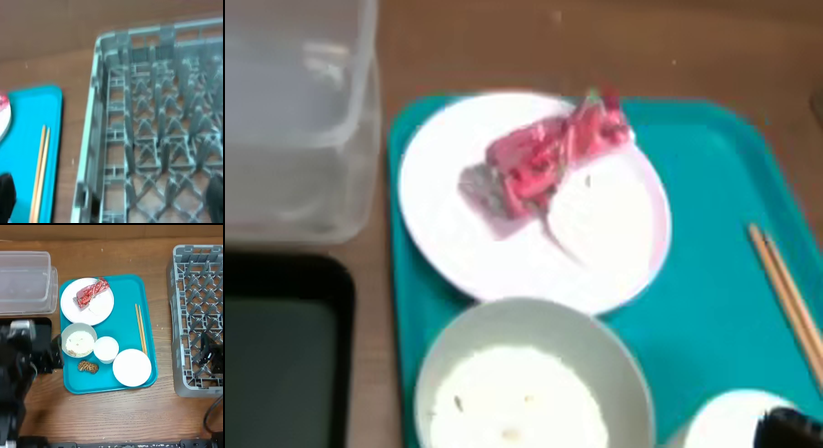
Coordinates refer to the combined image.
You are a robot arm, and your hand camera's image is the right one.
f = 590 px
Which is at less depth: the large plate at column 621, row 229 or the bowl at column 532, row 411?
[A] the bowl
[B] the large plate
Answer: A
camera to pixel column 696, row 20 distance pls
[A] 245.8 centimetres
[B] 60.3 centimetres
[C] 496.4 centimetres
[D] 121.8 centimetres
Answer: B
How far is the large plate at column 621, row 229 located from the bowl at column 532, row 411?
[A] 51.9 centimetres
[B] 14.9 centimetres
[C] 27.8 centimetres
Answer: B
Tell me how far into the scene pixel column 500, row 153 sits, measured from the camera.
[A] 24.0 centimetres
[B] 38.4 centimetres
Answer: B
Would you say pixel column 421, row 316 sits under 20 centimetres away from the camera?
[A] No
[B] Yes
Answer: A
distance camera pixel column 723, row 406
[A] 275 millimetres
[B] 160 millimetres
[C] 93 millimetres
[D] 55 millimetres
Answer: A
